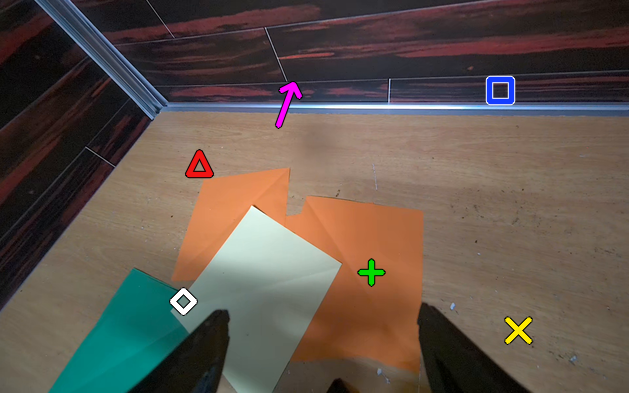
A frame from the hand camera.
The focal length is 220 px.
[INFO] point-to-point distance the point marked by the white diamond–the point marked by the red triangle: 273 mm
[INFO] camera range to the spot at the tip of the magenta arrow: 502 mm
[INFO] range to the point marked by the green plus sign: 303 mm
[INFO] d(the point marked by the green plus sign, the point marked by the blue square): 391 mm
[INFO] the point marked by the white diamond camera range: 340 mm
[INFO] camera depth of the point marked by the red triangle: 492 mm
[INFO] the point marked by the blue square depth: 400 mm
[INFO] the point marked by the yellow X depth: 242 mm
